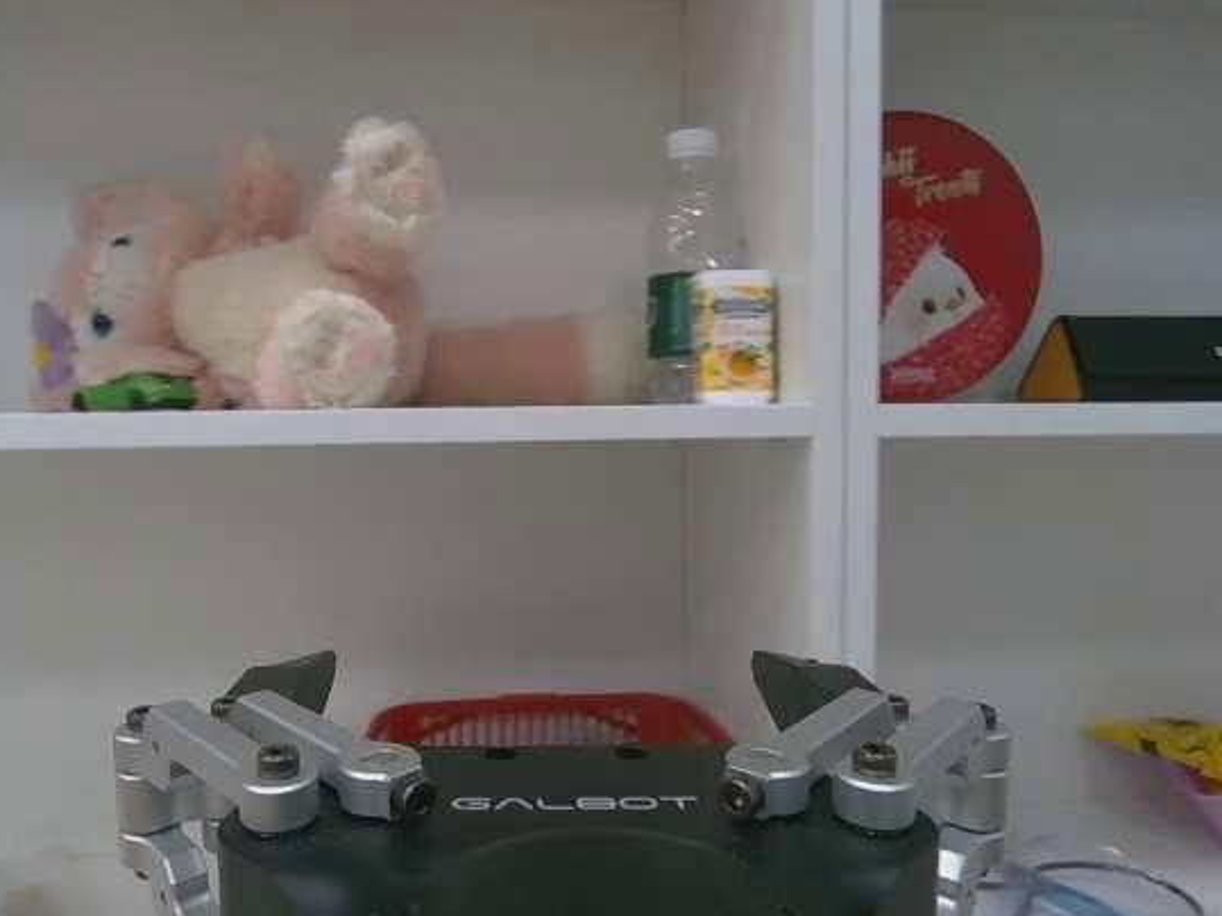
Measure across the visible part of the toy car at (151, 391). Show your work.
Physical size ≈ 7.3 cm
Opposite edges: (78, 391), (196, 391)
Size in pixels = 196 - 78 = 118 px
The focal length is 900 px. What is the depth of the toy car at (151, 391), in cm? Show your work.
Distance = focal length × physical size / size in pixels = 900 × 7.3 / 118 = 55.7 cm
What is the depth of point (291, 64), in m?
0.675
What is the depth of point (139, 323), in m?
0.583
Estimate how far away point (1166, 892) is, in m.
0.584
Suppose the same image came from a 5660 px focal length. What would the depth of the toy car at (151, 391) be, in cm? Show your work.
Distance = focal length × physical size / size in pixels = 5660 × 7.3 / 118 = 350.2 cm
